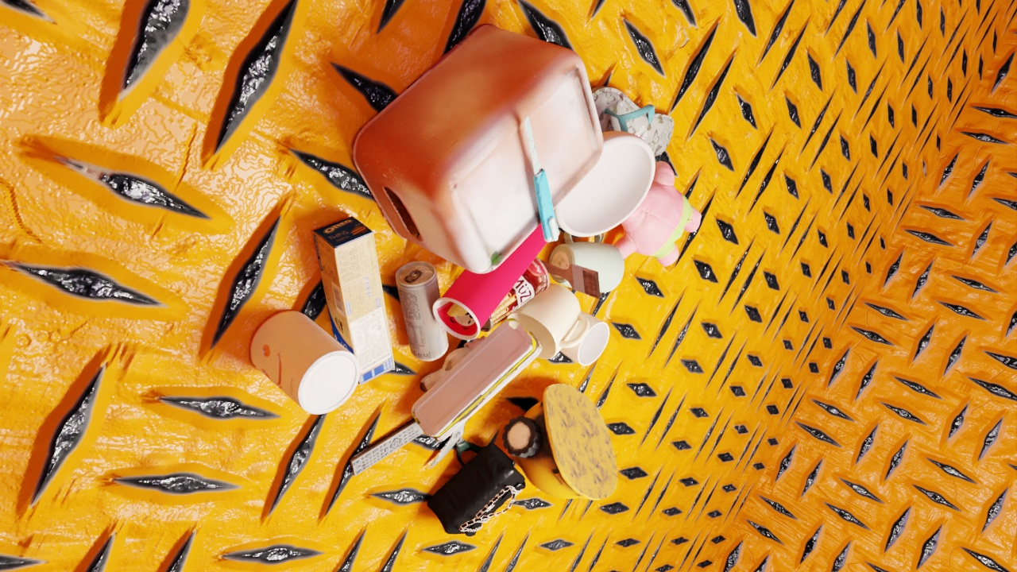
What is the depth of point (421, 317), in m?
0.95
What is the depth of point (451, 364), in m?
1.07
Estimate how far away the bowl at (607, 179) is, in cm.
110.5
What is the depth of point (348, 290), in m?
0.86
